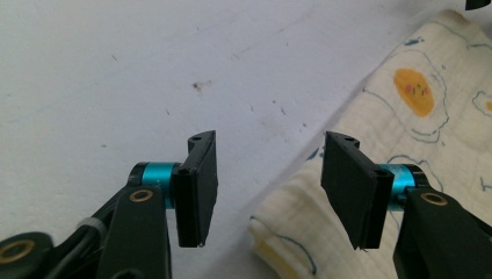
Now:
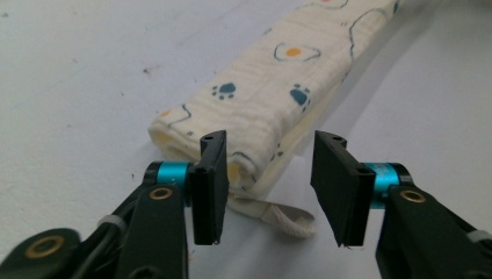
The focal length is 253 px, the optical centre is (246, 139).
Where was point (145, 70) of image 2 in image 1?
[195, 84]
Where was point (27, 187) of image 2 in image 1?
[50, 224]
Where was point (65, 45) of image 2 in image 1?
[104, 35]
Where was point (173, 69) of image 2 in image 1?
[227, 88]
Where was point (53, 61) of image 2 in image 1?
[89, 53]
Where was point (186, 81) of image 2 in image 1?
[241, 108]
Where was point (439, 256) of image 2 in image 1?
on the gripper
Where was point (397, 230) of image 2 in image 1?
on the gripper
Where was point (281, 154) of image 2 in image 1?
hidden
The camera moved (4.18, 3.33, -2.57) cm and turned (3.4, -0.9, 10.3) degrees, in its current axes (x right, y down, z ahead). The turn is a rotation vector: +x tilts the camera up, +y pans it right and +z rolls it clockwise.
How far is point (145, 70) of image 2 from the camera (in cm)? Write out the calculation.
Same point in image 1: (195, 84)
Lens distortion: small
Without the rotation = (195, 84) rotated by (-3.4, 0.9, -10.3) degrees = (192, 109)
Parallax in x = 192 - 145 = 47 px
Pixels from centre = 192 - 246 = -54 px
Depth = (focal length × move right - pixels from centre × move ahead) / parallax = (253 × 4.18 - (-54) × (-2.57)) / 47 = (1057.54 - 138.78) / 47 = 918.76 / 47 = 19.5 cm
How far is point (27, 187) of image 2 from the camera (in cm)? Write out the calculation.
Same point in image 1: (50, 224)
Lens distortion: small
Without the rotation = (50, 224) rotated by (-3.4, 0.9, -10.3) degrees = (71, 274)
Parallax in y = 274 - 187 = 87 px
Pixels from centre = 274 - 139 = 135 px
Depth = (focal length × move down - pixels from centre × move ahead) / parallax = (253 × 3.33 - 135 × (-2.57)) / 87 = (842.49 - (-346.95)) / 87 = 1189.44 / 87 = 13.7 cm
